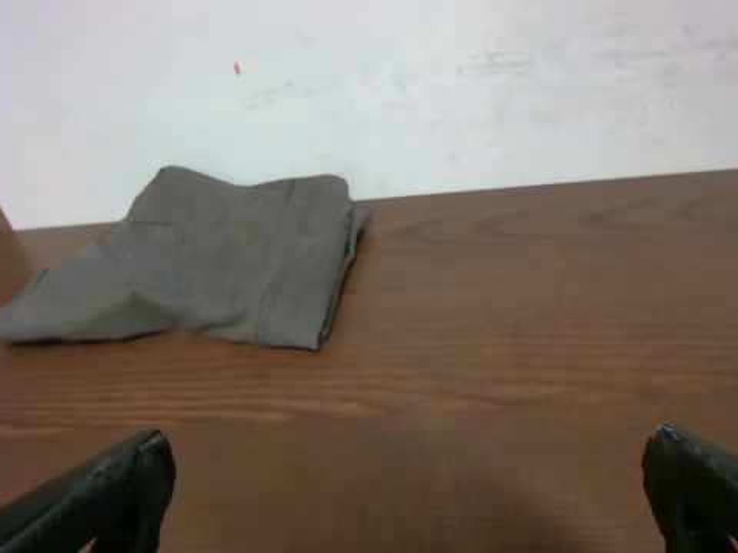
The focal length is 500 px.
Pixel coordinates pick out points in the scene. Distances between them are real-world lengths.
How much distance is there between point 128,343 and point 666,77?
22.83 inches

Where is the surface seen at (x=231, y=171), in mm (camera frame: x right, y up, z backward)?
(-157, 121, -590)

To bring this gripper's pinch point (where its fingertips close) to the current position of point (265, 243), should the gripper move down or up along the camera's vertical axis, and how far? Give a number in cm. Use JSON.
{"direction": "up", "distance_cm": 6.5}

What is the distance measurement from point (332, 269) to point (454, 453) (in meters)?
0.196

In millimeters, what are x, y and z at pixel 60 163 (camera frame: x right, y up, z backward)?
(-355, 131, -604)

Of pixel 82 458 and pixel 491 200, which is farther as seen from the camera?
pixel 491 200

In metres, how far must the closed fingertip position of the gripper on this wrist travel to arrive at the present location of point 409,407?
0.236

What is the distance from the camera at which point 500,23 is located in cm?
48.3

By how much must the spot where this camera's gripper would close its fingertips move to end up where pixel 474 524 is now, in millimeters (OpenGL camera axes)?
(47, -93, -156)

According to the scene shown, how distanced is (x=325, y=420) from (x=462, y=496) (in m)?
0.103

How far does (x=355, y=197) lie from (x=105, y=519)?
0.535m

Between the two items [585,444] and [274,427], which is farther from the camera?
[274,427]

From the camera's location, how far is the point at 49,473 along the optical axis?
1.067ft

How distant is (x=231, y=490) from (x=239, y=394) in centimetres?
8.0

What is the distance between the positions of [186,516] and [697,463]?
0.279 m

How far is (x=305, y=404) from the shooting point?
34.2cm

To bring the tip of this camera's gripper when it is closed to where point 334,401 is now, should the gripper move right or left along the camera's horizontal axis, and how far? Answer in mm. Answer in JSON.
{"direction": "left", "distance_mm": 30}

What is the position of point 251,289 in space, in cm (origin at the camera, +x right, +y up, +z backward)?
(-9.6, -1.1, -42.3)

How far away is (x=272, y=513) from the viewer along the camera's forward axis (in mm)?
277

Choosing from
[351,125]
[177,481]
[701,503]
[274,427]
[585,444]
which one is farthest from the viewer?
[351,125]

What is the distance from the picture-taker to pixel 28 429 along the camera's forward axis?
14.26 inches

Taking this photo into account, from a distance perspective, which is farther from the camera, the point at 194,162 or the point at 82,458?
the point at 194,162

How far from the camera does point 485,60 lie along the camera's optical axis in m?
0.502

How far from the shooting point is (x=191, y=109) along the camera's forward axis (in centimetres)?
55.4

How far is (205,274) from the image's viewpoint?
1.453 ft

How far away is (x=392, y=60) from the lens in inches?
20.05

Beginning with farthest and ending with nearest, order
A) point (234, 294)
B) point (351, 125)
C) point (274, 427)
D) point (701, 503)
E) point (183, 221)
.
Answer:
point (351, 125) > point (183, 221) > point (234, 294) > point (274, 427) > point (701, 503)
